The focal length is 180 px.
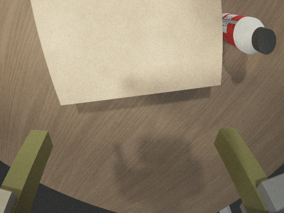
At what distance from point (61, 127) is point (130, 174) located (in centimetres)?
20.0

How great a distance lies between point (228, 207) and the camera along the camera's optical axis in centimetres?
145.1

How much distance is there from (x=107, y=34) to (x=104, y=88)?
6.8cm

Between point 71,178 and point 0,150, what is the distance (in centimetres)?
22.1

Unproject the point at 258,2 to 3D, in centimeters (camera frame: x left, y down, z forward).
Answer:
(-20.1, -16.8, 21.5)

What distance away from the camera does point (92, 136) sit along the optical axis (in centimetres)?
33.9

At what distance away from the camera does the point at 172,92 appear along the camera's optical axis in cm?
29.6

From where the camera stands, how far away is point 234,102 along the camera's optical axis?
31.4cm

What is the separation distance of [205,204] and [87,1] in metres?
0.664

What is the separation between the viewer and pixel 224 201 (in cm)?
54.2

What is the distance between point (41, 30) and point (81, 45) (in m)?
0.055

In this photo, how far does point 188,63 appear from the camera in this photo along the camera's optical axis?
0.204 metres

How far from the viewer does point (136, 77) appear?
0.691 feet

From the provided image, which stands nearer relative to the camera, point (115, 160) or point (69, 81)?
point (69, 81)

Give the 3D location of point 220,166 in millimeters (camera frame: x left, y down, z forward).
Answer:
(-207, 158, 417)

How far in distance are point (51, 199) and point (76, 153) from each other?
1938mm

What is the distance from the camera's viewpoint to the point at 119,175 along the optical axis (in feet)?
1.349

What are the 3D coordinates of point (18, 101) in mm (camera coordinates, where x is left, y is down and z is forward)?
(243, -7, 289)

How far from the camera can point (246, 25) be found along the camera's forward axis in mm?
167
